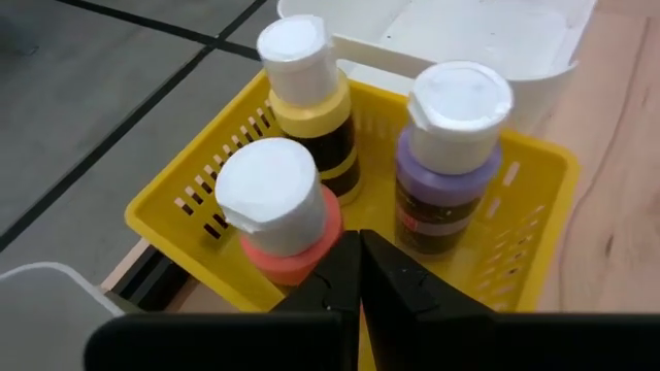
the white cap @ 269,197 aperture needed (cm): 2.6
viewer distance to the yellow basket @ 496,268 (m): 0.146
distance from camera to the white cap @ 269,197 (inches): 3.2
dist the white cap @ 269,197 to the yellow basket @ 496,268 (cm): 11.4
